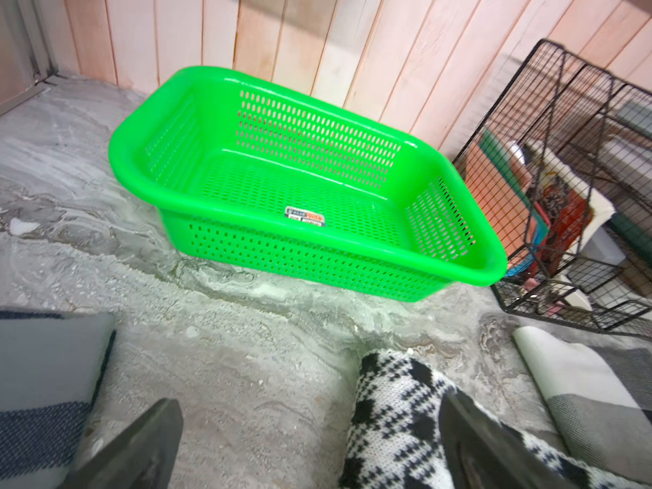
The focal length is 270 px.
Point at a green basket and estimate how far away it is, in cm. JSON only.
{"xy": [231, 150], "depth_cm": 40.0}
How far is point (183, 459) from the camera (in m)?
0.179
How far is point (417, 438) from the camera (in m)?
0.181
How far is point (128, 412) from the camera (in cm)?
18.6
